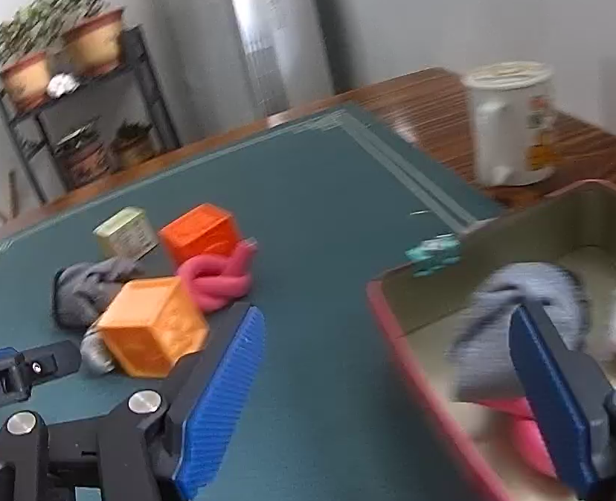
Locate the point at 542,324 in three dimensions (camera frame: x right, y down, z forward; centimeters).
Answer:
(5.4, 1.9, 9.7)

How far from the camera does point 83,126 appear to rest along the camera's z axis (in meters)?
1.59

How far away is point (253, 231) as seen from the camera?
0.47 metres

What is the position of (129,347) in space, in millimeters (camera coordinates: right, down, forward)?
(-130, 72, 311)

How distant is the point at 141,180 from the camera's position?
2.408ft

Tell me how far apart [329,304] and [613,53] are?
389 millimetres

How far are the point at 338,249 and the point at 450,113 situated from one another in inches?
12.87

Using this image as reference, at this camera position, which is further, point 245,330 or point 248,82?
point 248,82

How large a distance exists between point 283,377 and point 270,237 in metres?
0.18

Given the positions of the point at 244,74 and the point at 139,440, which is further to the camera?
the point at 244,74

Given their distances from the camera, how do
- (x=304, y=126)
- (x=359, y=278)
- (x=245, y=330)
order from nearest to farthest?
(x=245, y=330) < (x=359, y=278) < (x=304, y=126)

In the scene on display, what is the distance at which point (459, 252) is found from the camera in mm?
260

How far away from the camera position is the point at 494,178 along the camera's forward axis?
39.1 centimetres

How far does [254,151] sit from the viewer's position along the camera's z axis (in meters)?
0.68

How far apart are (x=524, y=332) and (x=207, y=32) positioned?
1.51 meters

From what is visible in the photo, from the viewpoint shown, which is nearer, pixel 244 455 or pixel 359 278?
pixel 244 455

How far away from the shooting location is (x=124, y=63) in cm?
144.0

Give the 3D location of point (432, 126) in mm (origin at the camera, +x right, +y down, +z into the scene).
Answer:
(163, -162, 572)

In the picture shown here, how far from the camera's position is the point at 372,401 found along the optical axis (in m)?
0.26

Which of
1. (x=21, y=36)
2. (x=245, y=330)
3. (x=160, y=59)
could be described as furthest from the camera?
(x=160, y=59)

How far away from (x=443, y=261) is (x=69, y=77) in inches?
64.59

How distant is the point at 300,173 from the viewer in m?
0.56

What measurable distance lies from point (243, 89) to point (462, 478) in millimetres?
1374
